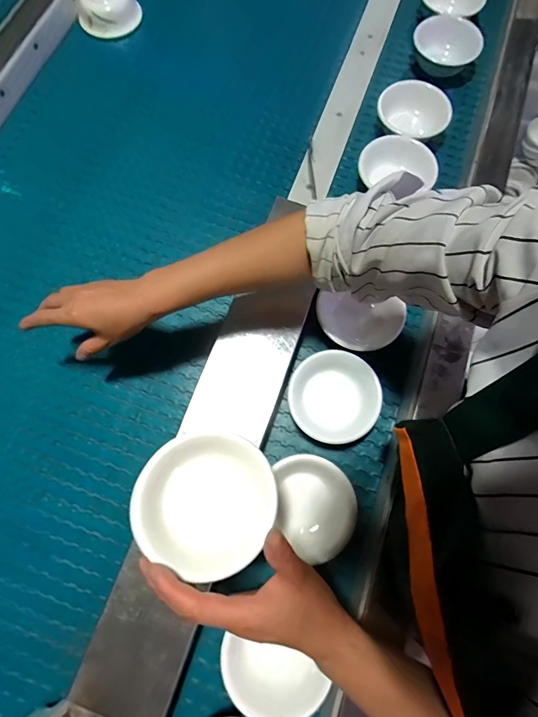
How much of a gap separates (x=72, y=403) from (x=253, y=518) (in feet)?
1.050

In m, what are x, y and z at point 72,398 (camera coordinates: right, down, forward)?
(-0.262, 0.053, 0.489)

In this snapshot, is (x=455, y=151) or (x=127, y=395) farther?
(x=455, y=151)

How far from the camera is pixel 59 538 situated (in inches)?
17.47

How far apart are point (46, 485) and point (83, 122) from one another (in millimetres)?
576

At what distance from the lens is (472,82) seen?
60.5cm

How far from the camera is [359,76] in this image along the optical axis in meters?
0.609

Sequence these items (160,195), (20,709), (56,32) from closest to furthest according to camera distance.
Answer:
(20,709)
(160,195)
(56,32)

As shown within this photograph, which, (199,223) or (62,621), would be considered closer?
(62,621)

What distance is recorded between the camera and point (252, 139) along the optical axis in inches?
23.06

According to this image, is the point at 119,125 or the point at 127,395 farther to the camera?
the point at 119,125

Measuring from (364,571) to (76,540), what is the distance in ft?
1.130

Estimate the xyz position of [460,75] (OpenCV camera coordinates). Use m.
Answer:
(0.323, -0.476, 0.588)

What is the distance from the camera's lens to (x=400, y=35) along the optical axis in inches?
24.49

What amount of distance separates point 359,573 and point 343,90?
722 mm

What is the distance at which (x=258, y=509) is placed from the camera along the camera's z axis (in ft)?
0.997

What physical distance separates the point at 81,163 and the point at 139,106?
143mm

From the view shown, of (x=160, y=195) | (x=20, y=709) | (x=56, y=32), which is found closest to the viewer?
(x=20, y=709)

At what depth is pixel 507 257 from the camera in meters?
0.202

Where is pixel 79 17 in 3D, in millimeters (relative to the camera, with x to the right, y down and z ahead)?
(-334, -604, 641)

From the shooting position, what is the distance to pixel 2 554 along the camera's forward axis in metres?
0.439

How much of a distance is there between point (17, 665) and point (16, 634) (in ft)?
0.098

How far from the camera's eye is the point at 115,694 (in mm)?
366
